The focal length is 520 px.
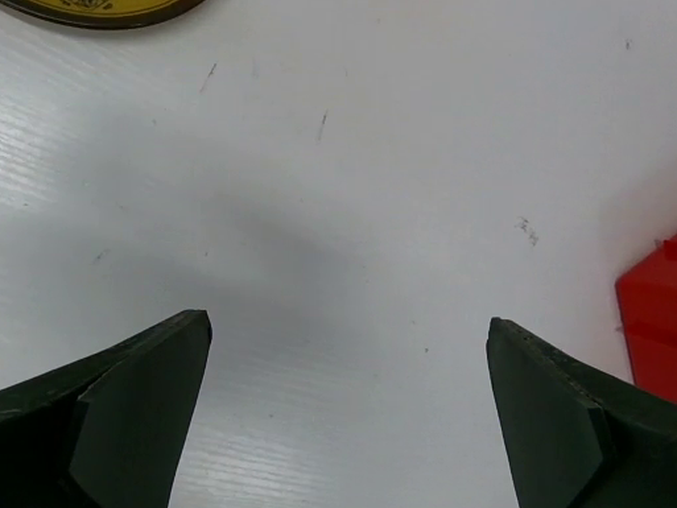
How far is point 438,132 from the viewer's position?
32.3cm

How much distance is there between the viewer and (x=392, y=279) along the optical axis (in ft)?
1.06

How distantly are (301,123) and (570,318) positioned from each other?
265 mm

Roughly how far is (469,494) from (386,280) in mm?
187

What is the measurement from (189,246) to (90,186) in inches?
2.07

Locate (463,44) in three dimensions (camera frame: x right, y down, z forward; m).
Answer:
(0.078, -0.131, 0.322)

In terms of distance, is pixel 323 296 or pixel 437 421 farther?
pixel 437 421

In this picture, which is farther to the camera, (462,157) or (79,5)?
(462,157)

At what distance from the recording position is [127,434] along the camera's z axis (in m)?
0.10

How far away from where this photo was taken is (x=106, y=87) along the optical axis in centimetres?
24.3

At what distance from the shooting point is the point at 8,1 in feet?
0.70

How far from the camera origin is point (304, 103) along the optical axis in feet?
0.93

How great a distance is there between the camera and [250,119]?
0.27 metres

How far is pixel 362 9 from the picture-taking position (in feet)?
0.95

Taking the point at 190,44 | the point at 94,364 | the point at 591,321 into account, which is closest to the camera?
the point at 94,364

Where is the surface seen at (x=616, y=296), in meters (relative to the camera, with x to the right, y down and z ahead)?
(0.234, 0.035, 0.421)

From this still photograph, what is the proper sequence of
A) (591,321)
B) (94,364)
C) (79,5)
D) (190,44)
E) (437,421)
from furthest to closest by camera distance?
(591,321)
(437,421)
(190,44)
(79,5)
(94,364)

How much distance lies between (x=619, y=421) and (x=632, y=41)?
411 millimetres

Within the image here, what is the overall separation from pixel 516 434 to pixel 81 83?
0.23 meters

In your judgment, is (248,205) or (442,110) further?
(442,110)

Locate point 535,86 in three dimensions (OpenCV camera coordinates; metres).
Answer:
(0.135, -0.115, 0.351)

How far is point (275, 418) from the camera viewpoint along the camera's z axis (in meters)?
0.30

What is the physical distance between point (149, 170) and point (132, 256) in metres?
0.04
